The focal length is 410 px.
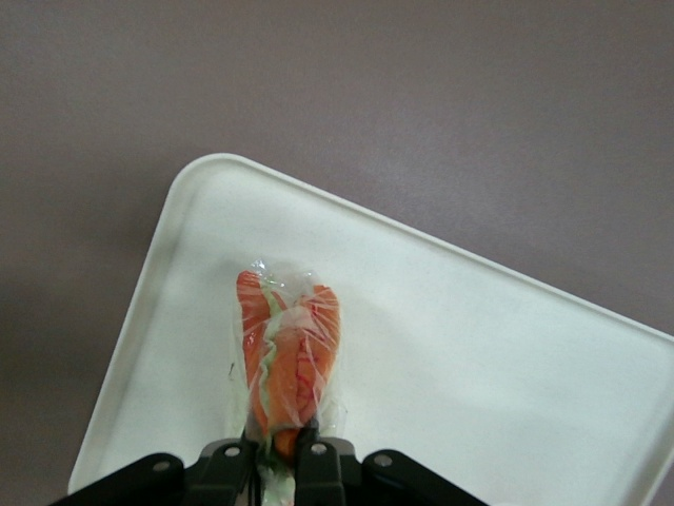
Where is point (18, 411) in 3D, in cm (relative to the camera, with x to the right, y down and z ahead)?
(-21.1, 10.1, 26.8)

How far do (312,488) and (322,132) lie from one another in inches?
8.17

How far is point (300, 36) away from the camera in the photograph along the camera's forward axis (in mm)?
245

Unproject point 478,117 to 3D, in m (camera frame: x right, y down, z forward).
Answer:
(0.088, -0.089, 0.258)

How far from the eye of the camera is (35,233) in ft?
0.828

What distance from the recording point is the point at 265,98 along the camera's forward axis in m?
0.249

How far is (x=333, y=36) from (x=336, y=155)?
7.1 cm

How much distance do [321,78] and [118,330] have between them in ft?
0.676

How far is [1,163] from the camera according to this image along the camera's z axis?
246mm

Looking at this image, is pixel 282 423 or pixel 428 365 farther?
pixel 428 365

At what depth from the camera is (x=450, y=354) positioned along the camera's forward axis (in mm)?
277

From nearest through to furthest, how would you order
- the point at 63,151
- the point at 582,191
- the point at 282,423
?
the point at 282,423
the point at 63,151
the point at 582,191

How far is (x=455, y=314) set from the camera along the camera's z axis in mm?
273

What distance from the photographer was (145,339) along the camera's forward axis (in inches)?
10.33

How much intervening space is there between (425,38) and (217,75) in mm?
129

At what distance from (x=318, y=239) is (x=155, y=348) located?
0.127 m

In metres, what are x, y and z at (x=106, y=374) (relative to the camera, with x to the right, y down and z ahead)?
(-0.152, 0.076, 0.266)

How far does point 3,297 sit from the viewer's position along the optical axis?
0.257 meters

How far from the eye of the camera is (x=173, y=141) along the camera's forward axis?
0.250 metres

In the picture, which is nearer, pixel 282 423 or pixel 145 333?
pixel 282 423

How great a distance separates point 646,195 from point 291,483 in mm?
286

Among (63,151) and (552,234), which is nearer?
(63,151)

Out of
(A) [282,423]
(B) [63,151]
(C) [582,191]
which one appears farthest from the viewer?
(C) [582,191]
